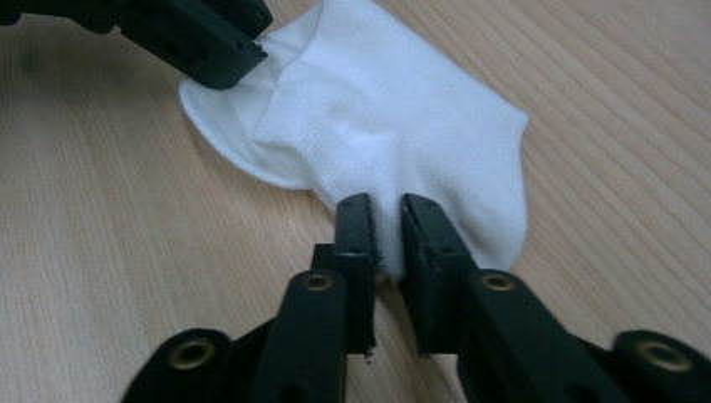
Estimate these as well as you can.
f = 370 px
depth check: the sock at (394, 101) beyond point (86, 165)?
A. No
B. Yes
A
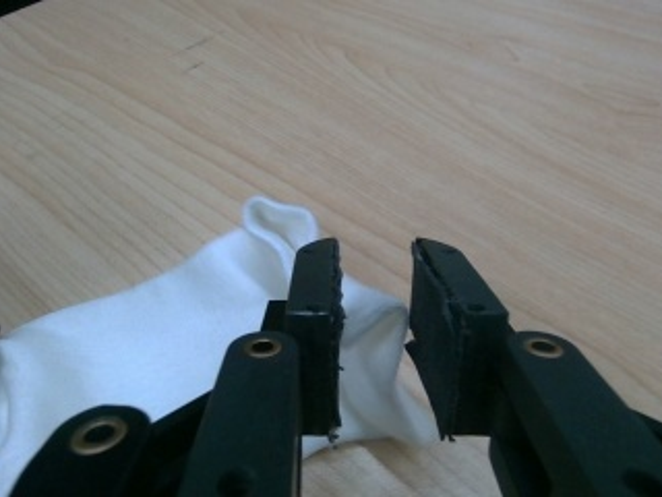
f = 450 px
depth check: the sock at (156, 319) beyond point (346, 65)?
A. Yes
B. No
B
